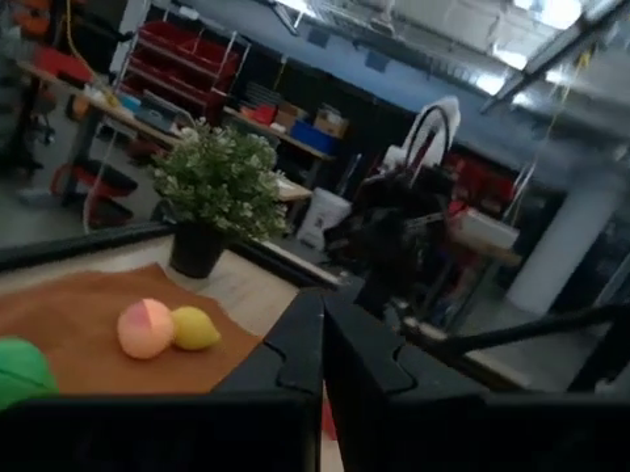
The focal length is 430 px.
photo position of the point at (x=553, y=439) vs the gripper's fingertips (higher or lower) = lower
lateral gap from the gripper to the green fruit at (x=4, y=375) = 184 mm left
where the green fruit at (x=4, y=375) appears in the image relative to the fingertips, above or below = below
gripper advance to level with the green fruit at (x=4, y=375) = 121 mm
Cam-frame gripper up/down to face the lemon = down
